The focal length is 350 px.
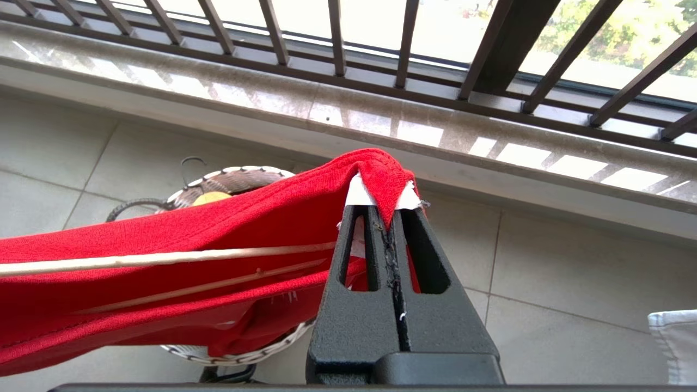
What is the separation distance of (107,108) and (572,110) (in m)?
1.198

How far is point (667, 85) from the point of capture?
0.585 meters

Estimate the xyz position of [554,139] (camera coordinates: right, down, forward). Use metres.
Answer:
(0.407, -0.112, 0.697)

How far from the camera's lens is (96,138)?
1090mm

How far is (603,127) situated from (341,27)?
505mm

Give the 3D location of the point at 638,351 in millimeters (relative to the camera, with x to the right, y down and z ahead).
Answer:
(640, 346, 771)

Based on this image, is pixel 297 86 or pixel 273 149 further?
pixel 273 149

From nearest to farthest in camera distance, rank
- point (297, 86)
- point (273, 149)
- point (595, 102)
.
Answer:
point (595, 102) → point (297, 86) → point (273, 149)

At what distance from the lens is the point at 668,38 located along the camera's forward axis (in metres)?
0.531

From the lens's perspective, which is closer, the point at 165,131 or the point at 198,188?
the point at 198,188

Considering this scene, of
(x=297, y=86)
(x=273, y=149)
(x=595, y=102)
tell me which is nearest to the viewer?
(x=595, y=102)

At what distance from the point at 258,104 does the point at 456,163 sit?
44.9 cm

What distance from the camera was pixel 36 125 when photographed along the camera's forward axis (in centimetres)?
111.2

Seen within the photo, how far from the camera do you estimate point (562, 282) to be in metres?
0.826

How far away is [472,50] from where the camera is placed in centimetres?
67.0

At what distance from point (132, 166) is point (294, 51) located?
666 mm

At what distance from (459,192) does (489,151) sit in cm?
18.8

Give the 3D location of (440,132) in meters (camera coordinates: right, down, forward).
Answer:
(0.184, -0.130, 0.715)

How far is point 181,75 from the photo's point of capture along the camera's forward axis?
0.809 meters

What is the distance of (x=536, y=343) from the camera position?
801 mm

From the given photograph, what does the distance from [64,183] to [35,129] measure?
0.230 meters

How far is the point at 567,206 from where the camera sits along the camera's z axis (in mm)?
805

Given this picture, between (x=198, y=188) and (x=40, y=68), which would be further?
(x=40, y=68)
